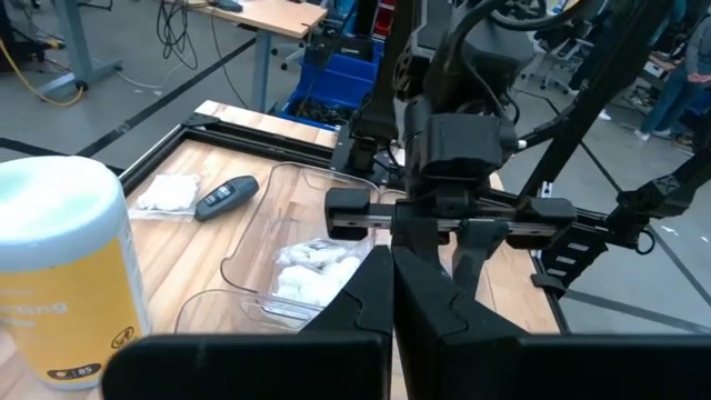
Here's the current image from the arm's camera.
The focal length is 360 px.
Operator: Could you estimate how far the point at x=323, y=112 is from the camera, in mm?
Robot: The point at x=323, y=112 sits about 2516 mm away.
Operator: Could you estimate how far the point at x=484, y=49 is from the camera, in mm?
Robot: The point at x=484, y=49 sits about 245 mm away.
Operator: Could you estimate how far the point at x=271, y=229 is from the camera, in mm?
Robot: The point at x=271, y=229 sits about 595 mm away.
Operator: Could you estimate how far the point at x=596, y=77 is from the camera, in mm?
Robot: The point at x=596, y=77 sits about 598 mm away.
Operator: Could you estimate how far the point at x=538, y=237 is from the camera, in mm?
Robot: The point at x=538, y=237 sits about 295 mm away.
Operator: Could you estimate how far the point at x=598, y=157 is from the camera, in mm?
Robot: The point at x=598, y=157 sits about 3604 mm away.
